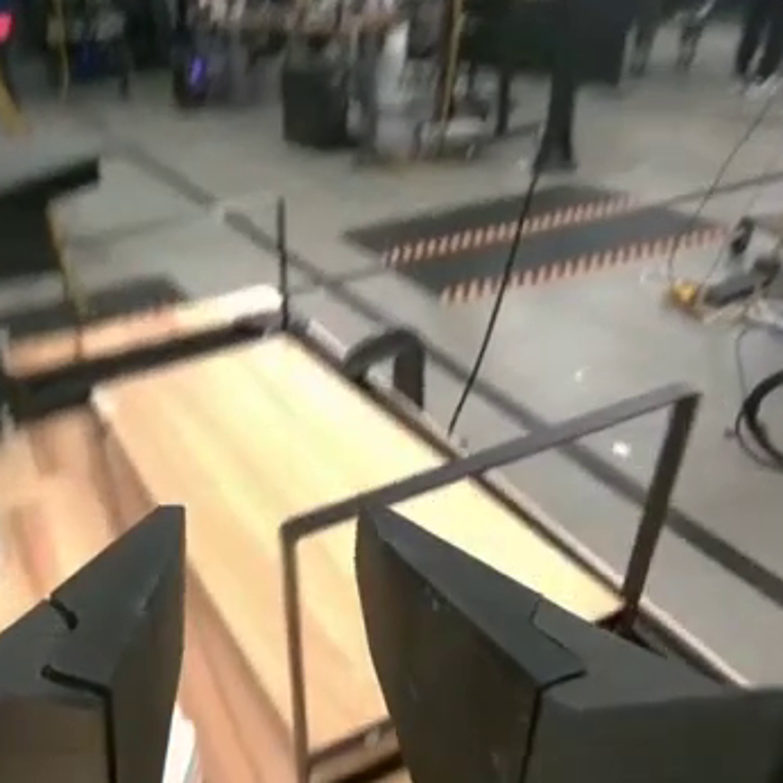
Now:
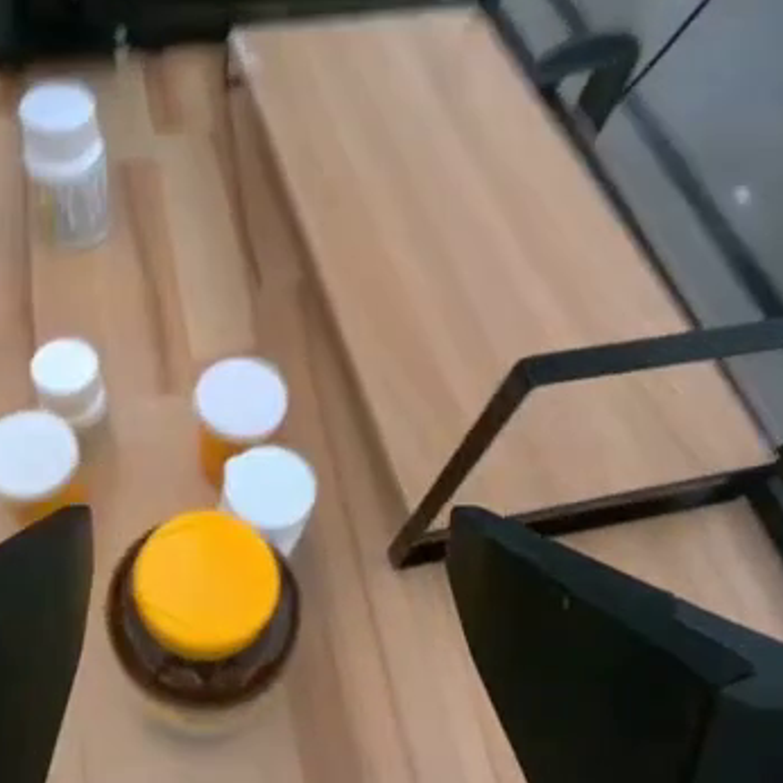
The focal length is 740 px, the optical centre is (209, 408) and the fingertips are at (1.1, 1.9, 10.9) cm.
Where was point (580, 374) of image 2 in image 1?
[335, 518]
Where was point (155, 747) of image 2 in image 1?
out of view
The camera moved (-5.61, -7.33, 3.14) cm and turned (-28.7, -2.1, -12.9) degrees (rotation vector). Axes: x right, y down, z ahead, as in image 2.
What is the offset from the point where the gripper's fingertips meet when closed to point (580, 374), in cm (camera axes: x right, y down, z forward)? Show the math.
Same point in image 1: (335, 518)
Lens distortion: small
Without the rotation = (335, 518) rotated by (28.7, 2.1, 12.9) degrees = (384, 169)
Shift in y = 169 - 374 = -205 px
Pixels from centre = 169 - 408 = -239 px
Depth = (focal length * move down - pixels from centre * move ahead) / shift = (740 * (-7.33) - (-239) * 3.14) / (-205) = (-5424.2 - (-750.46)) / (-205) = -4673.74 / (-205) = 22.8 cm
Right of the camera = (x - centre x) * depth / focal length = (580 - 209) * 22.8 / 740 = 11.4 cm
Down from the camera = (y - centre y) * depth / focal length = (374 - 408) * 22.8 / 740 = -1.0 cm
From the fingertips = (right, down, depth) - fingertips = (11.4, -1.0, 22.8) - (1.1, 1.9, 10.9) = (10.3, -2.9, 11.9) cm
Between the fingers? no
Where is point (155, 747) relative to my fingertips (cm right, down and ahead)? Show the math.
Same point in image 1: out of view, so can't triangulate
Depth by eye: about 33.8 cm
Right of the camera = (x - centre x) * depth / focal length = (155 - 209) * 33.8 / 740 = -2.5 cm
Down from the camera = (y - centre y) * depth / focal length = (747 - 408) * 33.8 / 740 = 15.5 cm
From the fingertips = (right, down, depth) - fingertips = (-2.5, 15.5, 33.8) - (1.1, 1.9, 10.9) = (-3.6, 13.6, 22.9) cm
Between the fingers? no
